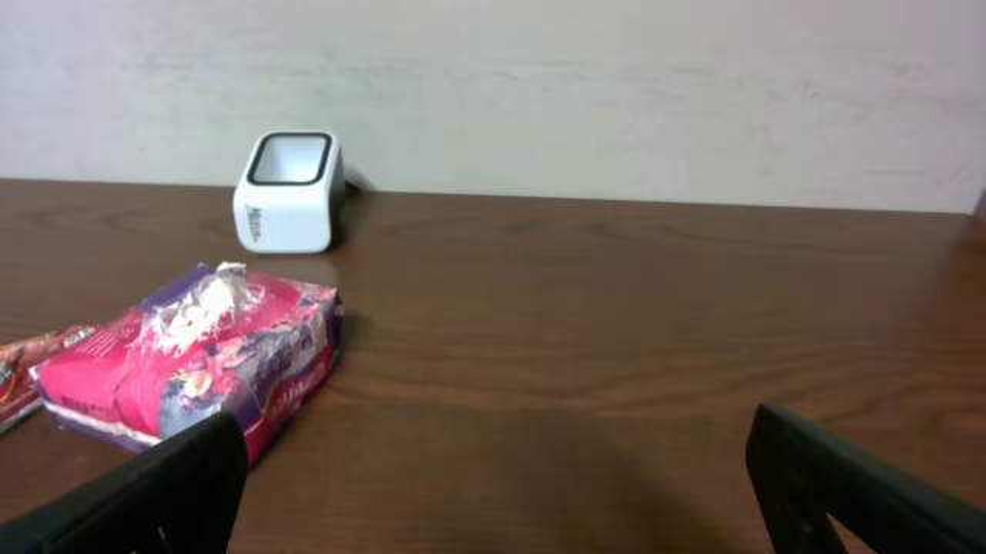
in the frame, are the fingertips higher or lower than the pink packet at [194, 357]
lower
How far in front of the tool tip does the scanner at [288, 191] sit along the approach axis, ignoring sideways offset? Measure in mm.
371 mm
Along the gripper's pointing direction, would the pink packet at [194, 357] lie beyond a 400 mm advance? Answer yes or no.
no
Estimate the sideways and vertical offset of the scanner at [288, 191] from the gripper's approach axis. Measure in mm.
184 mm to the left and 48 mm down
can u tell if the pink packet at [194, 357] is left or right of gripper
left
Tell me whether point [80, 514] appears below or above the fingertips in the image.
below
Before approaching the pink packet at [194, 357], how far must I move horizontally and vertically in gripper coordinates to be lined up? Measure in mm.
158 mm to the left and 79 mm down
